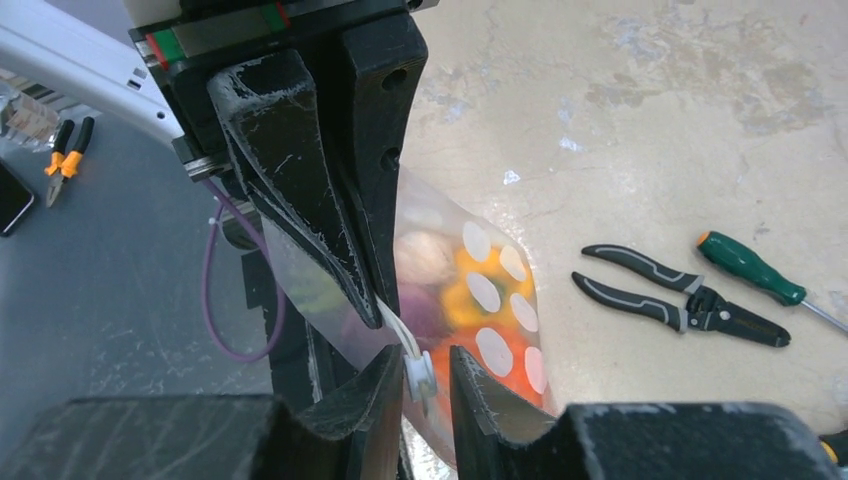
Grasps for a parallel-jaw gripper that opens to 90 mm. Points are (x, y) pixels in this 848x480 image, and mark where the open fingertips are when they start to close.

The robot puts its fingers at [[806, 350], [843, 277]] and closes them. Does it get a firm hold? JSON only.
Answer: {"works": false, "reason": "misses"}

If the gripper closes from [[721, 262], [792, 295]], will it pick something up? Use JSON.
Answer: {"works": false, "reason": "too_narrow"}

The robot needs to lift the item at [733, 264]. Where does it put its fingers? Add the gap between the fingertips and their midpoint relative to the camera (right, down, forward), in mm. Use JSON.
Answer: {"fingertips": [[700, 287], [782, 254]], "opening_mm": 75, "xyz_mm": [270, 22, 375]}

